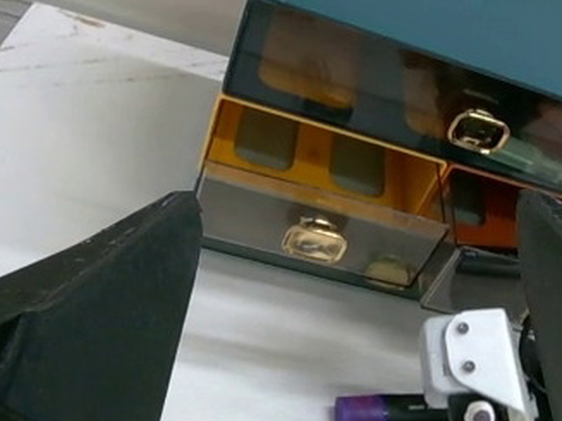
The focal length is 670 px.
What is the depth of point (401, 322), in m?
0.547
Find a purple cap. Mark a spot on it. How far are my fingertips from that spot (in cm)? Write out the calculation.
Where the fingertips would meet: at (353, 205), depth: about 14.9 cm
Purple cap: at (358, 414), depth: about 45.4 cm
Ahead = object depth - fingertip depth = 45.4 - 14.9 = 30.5 cm
Right of the fingertips: about -0.9 cm
Down from the fingertips: about 17.6 cm
Total distance = sqrt(ahead^2 + right^2 + down^2) = sqrt(30.5^2 + (-0.9)^2 + 17.6^2) = 35.2 cm
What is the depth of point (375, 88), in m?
0.430
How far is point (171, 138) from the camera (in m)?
0.608
